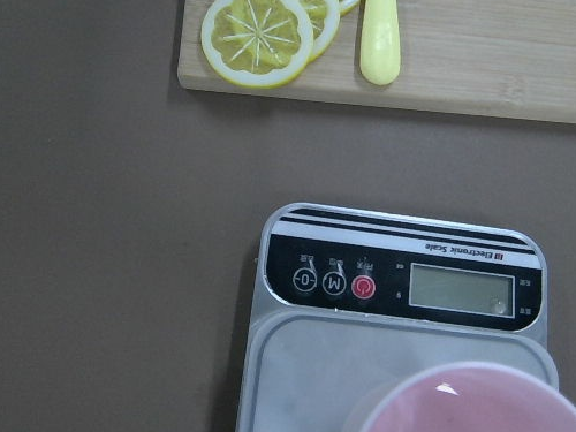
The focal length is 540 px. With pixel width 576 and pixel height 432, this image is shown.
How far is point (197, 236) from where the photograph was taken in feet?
0.93

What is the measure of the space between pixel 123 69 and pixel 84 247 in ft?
0.33

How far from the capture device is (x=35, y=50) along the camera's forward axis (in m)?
0.30

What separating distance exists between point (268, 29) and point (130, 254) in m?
0.14

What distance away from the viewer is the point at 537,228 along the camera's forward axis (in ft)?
0.98

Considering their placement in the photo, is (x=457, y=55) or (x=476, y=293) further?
(x=457, y=55)

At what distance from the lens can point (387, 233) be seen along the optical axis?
0.27 meters

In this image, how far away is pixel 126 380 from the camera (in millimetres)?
266

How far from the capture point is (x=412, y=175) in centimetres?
29.8

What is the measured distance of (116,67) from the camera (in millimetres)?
299

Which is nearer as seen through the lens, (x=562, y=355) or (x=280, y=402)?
(x=280, y=402)

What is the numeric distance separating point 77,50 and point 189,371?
184 mm

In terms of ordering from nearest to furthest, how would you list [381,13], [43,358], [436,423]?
1. [436,423]
2. [43,358]
3. [381,13]

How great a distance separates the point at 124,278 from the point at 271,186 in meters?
0.09

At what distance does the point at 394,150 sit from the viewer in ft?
0.99

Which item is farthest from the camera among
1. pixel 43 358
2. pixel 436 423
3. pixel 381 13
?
pixel 381 13

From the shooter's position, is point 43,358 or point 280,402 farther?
point 43,358

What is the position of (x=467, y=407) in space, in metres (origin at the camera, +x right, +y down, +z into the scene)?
(0.072, 0.077, 0.215)

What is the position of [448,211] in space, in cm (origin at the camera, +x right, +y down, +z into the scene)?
(9.0, -0.3, 29.6)

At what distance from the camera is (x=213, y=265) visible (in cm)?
28.1

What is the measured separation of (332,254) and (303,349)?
0.164 ft

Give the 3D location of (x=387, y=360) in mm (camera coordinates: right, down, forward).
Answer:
(45, 65, 242)

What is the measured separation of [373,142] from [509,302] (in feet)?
0.36
